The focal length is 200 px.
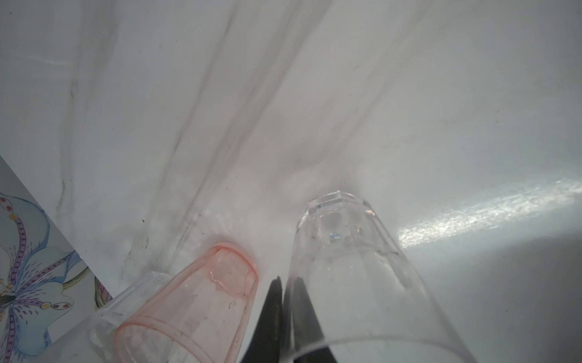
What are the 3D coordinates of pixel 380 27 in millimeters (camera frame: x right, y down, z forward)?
(48, -72, 106)

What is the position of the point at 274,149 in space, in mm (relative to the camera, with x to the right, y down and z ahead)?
(-9, -18, 143)

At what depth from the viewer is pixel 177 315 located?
0.382 ft

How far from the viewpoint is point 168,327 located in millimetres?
109

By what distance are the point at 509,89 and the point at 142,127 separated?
23.6 centimetres

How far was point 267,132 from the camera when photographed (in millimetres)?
140

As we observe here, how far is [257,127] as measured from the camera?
0.462ft

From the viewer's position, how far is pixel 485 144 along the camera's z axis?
0.110 meters

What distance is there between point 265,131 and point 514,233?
0.530 feet

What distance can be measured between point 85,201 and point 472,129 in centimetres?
33.5

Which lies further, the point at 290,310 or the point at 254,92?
the point at 254,92

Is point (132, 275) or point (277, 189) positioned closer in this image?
point (277, 189)

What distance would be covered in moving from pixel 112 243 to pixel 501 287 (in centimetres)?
34.7

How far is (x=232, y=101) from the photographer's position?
13.9 cm

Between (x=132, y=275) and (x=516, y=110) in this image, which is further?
(x=132, y=275)

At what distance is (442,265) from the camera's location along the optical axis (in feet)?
0.452

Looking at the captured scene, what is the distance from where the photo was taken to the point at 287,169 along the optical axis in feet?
0.476
